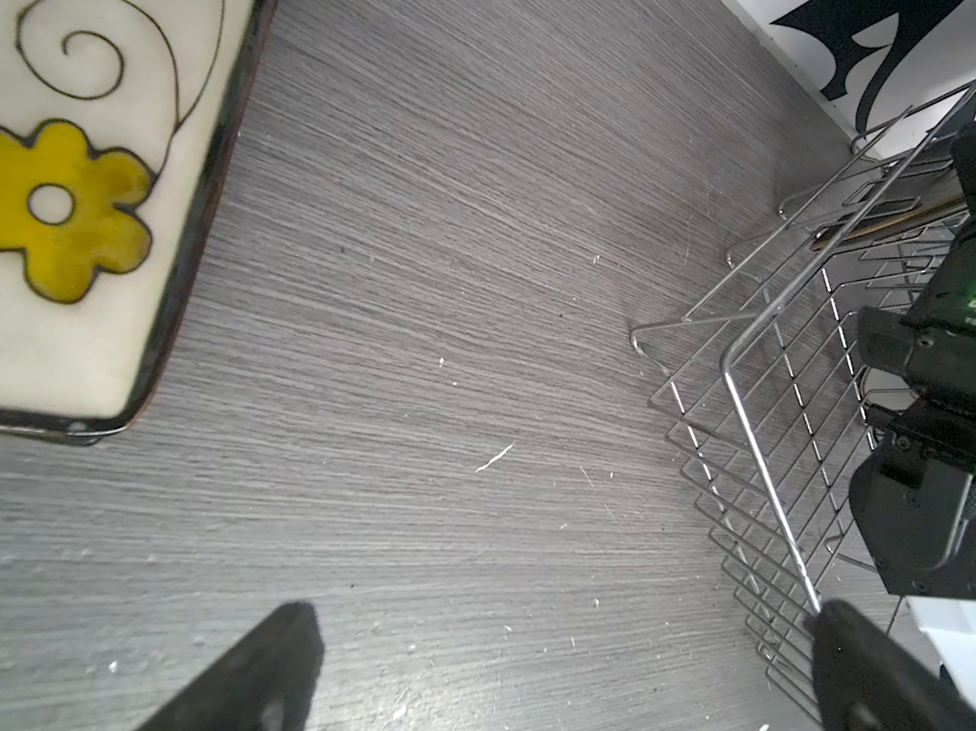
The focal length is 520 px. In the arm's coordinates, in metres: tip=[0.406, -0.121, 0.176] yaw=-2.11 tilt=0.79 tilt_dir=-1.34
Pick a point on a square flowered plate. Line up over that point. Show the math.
Square flowered plate: at (1, 178)
Going straight down, the gripper lands at: (333, 483)
Error right in the image ≈ -0.100 m
Error up in the image ≈ 0.099 m
Image right, in the arm's axes = (cos(yaw), sin(yaw)) = (cos(-2.11), sin(-2.11)) = (-0.513, -0.858)
Image up, in the arm's axes = (-sin(yaw), cos(yaw)) = (0.858, -0.513)
Move = error right × image right + error up × image up = -0.100 × (-0.513, -0.858) + 0.099 × (0.858, -0.513) = (0.136, 0.035) m
Target = tip + move = (0.406, -0.121) + (0.136, 0.035) = (0.542, -0.086) m
Distance to move = √(0.136² + 0.035²) = 0.140 m
Lined up to begin with (within 0.02 m)? 0.140 ≥ 0.02, so no
